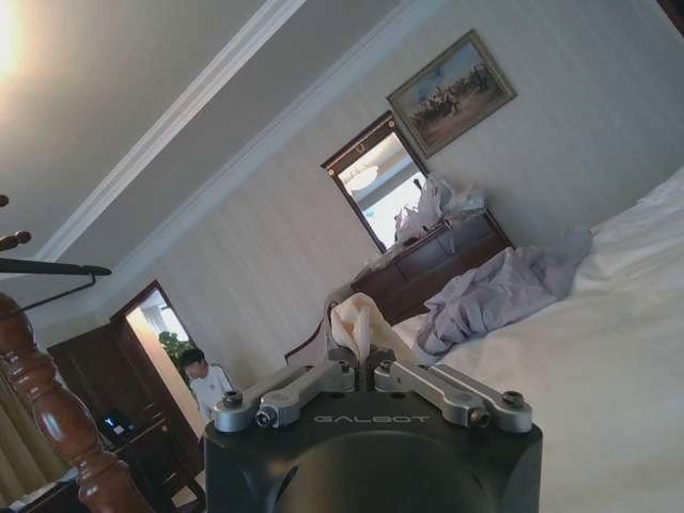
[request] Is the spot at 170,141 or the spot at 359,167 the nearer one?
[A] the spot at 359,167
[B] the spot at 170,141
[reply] B
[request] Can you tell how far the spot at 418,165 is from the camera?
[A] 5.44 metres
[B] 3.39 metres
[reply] B
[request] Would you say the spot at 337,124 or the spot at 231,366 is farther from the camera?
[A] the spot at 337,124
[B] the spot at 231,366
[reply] B
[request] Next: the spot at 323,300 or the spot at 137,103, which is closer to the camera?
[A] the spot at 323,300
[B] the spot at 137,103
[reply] B
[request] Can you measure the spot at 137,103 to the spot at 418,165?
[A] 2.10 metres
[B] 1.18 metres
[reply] A
